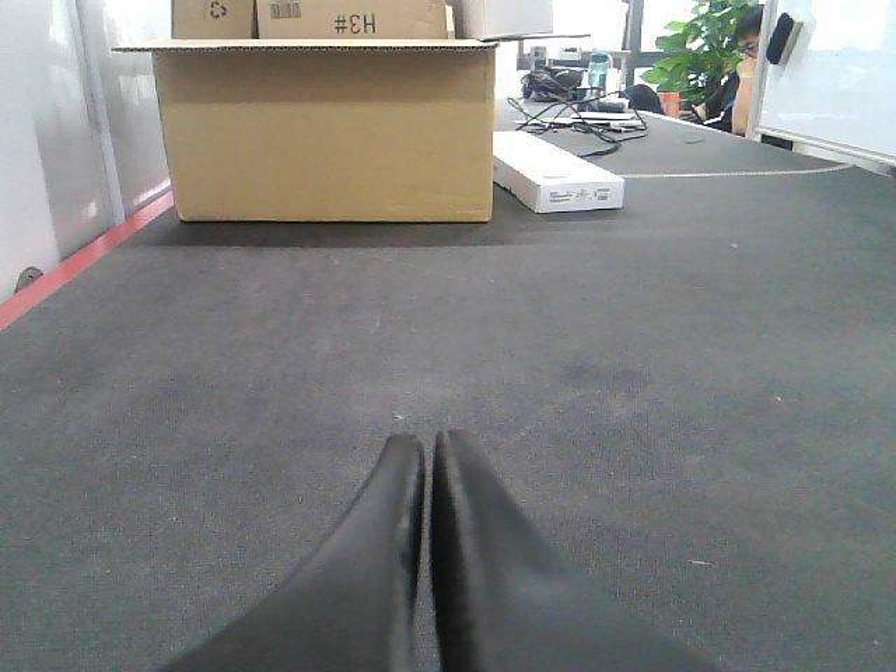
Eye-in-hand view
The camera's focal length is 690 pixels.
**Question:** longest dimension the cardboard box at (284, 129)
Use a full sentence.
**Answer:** The length of the cardboard box at (284, 129) is about 44.5cm.

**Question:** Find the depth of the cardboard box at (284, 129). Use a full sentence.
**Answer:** The estimated depth of the cardboard box at (284, 129) from the camera is 94.3cm.

